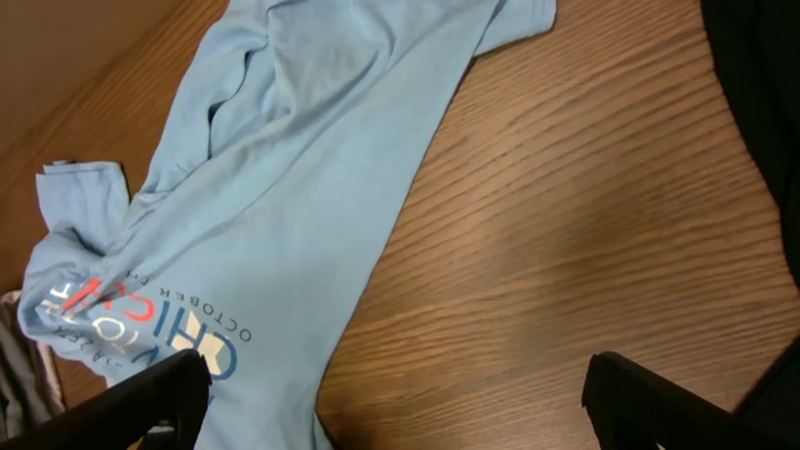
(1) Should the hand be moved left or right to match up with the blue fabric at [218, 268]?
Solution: left
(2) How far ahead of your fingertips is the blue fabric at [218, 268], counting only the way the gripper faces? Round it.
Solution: approx. 30 centimetres
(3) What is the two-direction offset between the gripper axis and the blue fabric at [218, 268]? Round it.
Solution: left: 19 centimetres / down: 15 centimetres
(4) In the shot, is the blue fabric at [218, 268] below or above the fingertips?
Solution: above
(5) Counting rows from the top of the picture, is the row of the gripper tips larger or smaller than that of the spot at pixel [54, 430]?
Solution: smaller
